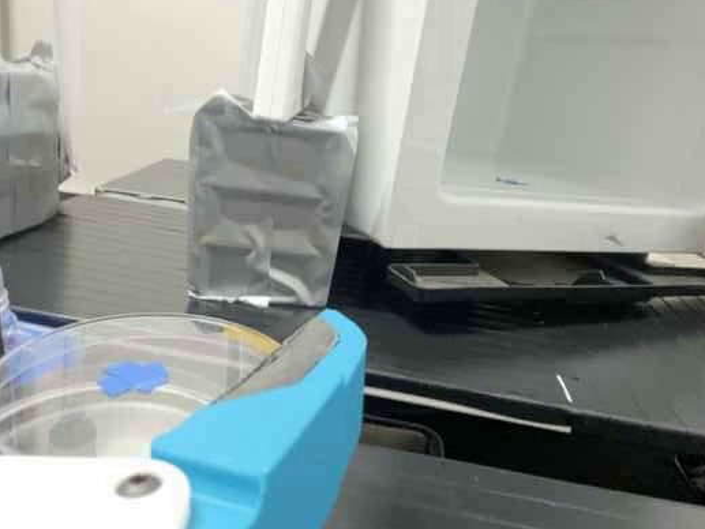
The estimated depth of point <371, 250> from the camera is 44 centimetres.
Point <378, 281> sits 44 centimetres from the camera.
Measured from the camera, point <600, 341> is 39 centimetres away.
The range from the camera to point <457, 2> is 34 centimetres.
Between point <102, 63> and point <510, 416>, the lens is nearest to point <510, 416>.
The Euclidean distance from point <371, 250> to point <600, 341> measures 17 centimetres.
